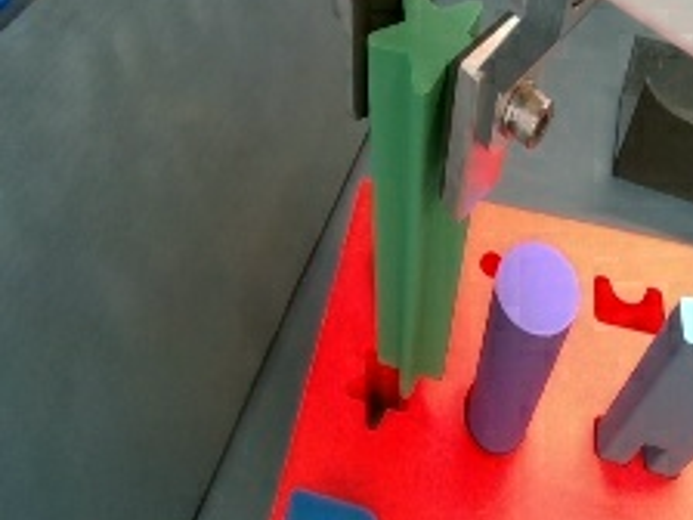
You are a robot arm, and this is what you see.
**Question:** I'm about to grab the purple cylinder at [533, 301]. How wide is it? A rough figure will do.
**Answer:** 3 centimeters

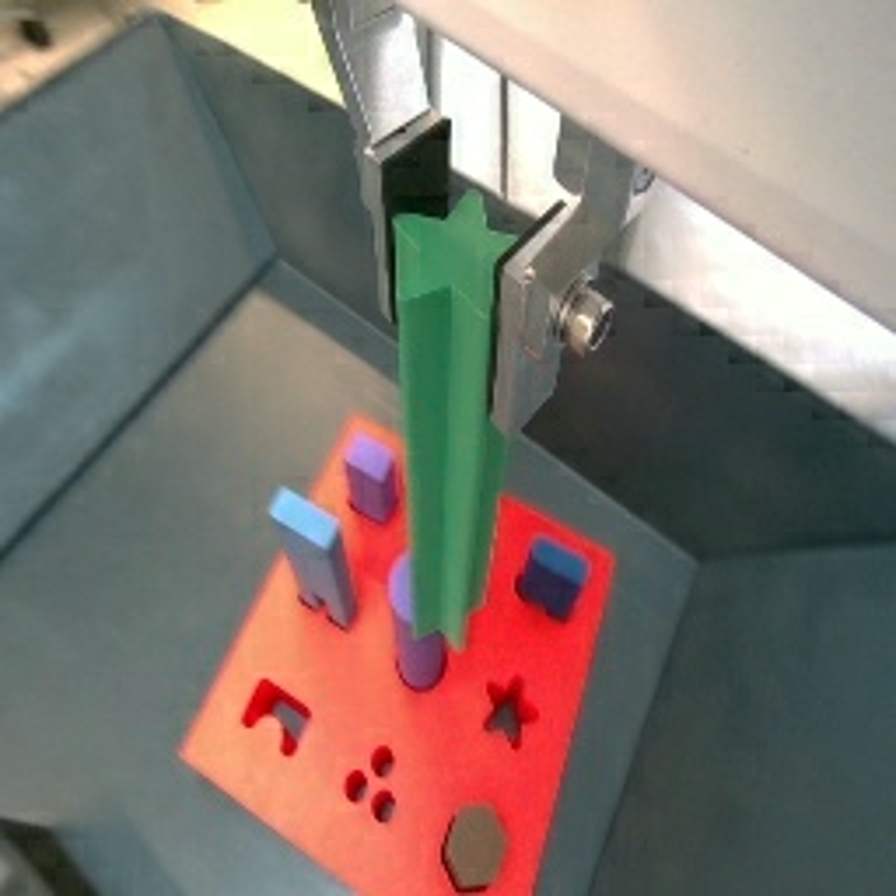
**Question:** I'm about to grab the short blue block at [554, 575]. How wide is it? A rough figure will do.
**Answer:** 4 centimeters

